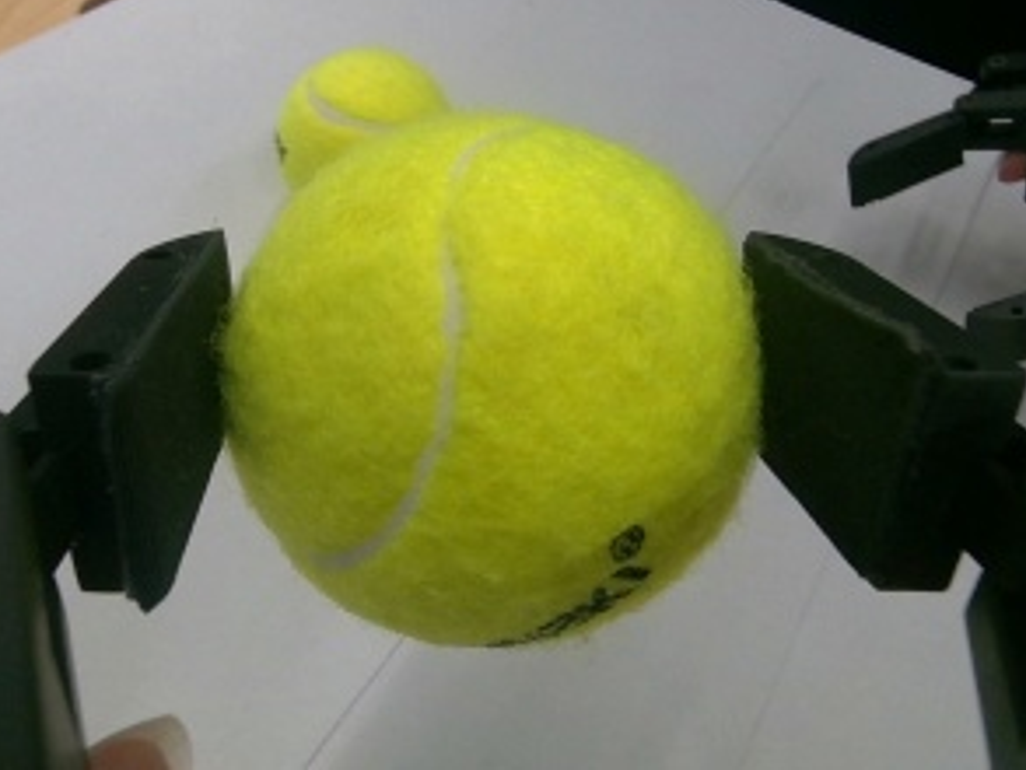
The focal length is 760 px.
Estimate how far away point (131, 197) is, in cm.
29.8
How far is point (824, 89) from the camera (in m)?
0.396
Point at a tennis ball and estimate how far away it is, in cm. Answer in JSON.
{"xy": [488, 348], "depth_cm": 7.8}
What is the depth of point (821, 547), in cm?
24.3
